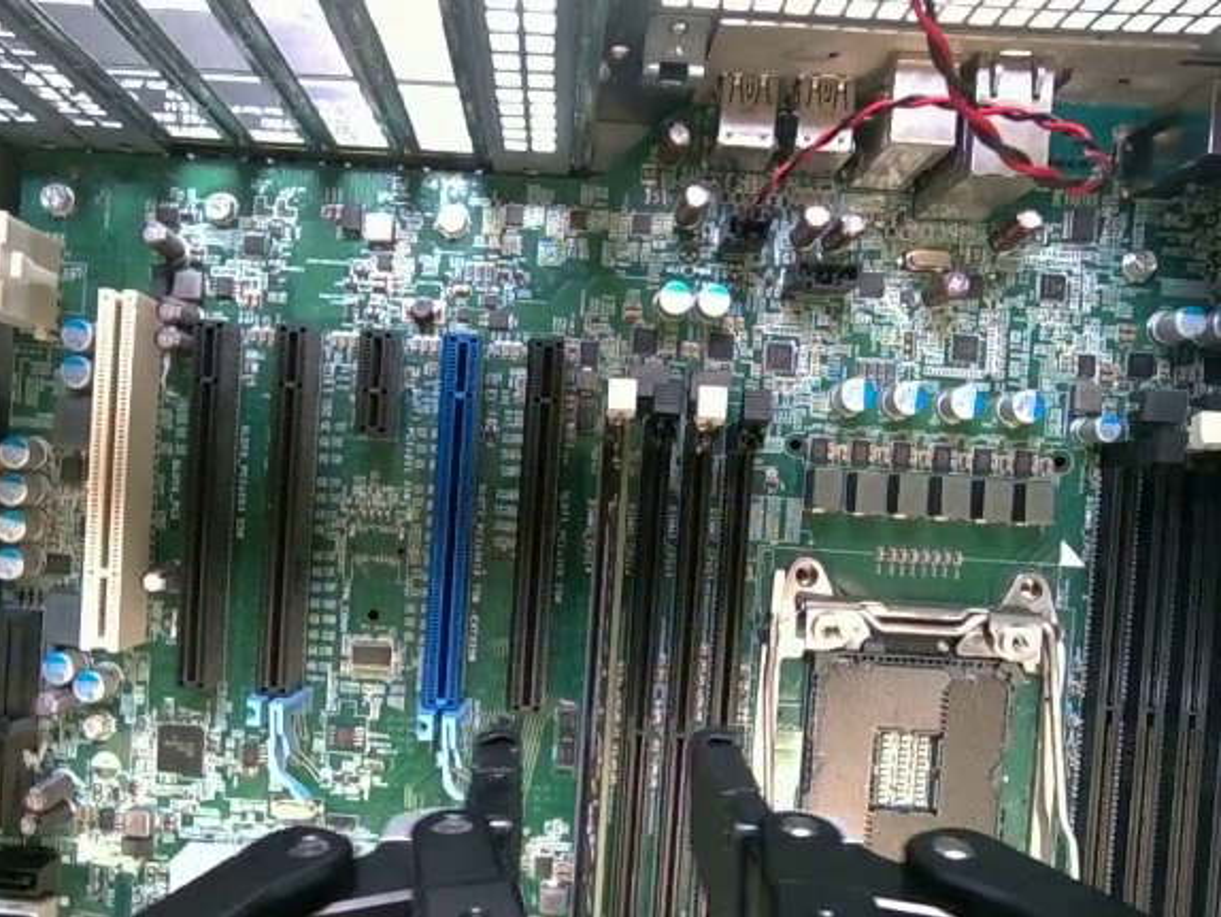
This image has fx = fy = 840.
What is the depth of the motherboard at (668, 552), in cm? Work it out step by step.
True size ≈ 26.9 cm
Endpoints: (8, 509), (1088, 580)
Size in pixels = sqrt((1088 - 8)^2 + (580 - 509)^2) = 1082 px
Depth = focal length * true size / size in pixels = 840 * 26.9 / 1082 = 20.9 cm
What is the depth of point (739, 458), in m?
0.203
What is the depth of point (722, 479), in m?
0.206
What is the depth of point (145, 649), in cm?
21.2
